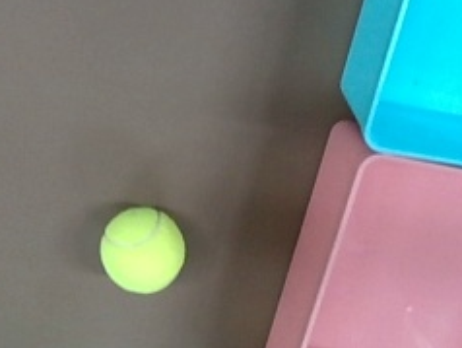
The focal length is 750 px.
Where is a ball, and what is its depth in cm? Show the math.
Position in the image: (140, 245)
Endpoints: (142, 207), (142, 292)
Size in pixels = 292 − 207 = 85 px
Physical size ≈ 6.6 cm
Distance = focal length × physical size ÷ size in pixels = 750 × 6.6 ÷ 85 = 58.2 cm
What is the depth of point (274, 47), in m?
0.580
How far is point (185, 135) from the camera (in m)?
0.602
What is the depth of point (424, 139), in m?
0.531
